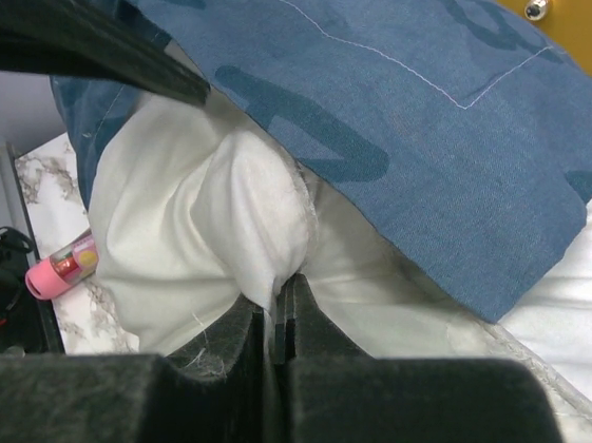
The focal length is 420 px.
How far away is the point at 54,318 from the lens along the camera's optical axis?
1.533 feet

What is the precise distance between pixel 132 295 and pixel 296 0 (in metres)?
0.13

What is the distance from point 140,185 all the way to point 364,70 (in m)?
0.09

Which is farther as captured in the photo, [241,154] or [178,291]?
[178,291]

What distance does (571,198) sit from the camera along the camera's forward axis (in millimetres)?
120

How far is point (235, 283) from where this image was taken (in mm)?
144

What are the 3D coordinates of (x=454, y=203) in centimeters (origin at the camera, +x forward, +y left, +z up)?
(11.3, -4.3, 0.5)

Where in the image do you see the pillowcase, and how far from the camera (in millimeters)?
[379,92], 129 millimeters

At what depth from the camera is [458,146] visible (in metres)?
0.12

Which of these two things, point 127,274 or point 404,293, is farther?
point 127,274

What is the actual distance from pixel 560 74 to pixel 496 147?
5.9 cm

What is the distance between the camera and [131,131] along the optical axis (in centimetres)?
17.0

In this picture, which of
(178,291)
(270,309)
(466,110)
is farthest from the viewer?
(178,291)

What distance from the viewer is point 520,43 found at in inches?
6.16

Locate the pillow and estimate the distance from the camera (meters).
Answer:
(190, 229), 0.146 meters

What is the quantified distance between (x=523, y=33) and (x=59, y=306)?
505mm

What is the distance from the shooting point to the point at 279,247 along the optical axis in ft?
0.41

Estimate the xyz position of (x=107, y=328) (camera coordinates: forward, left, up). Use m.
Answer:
(0.445, 0.204, -0.116)

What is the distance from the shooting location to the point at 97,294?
47.0cm
